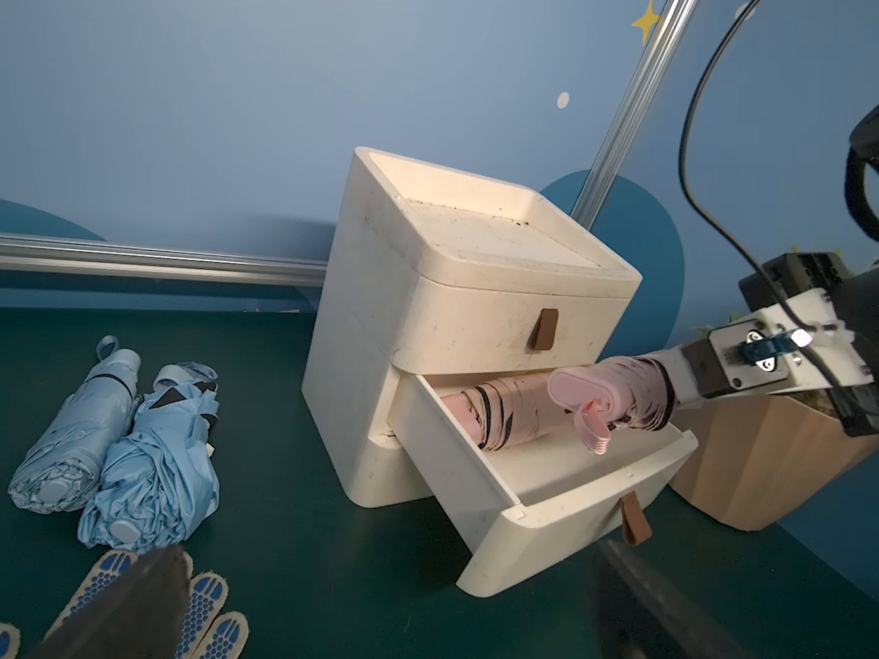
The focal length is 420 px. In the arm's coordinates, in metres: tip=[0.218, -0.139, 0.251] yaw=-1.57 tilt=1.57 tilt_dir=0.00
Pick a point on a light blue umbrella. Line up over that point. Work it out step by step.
Light blue umbrella: at (55, 481)
Going straight down, the gripper lands: below the image
Offset right in the image ≈ -0.185 m
Offset up in the image ≈ 0.154 m
Image right, in the arm's axes = (cos(yaw), sin(yaw)) = (cos(-1.57), sin(-1.57)) = (0.001, -1.000)
Image up, in the arm's axes = (-sin(yaw), cos(yaw)) = (1.000, 0.001)
Move = offset right · image right + offset up · image up = -0.185 · (0.001, -1.000) + 0.154 · (1.000, 0.001) = (0.154, 0.185) m
Goal = tip + move = (0.218, -0.139) + (0.154, 0.185) = (0.372, 0.046) m
Distance to move = √(0.154² + 0.185²) = 0.241 m
Lined up already (within 0.02 m)? 0.241 ≥ 0.02, so no
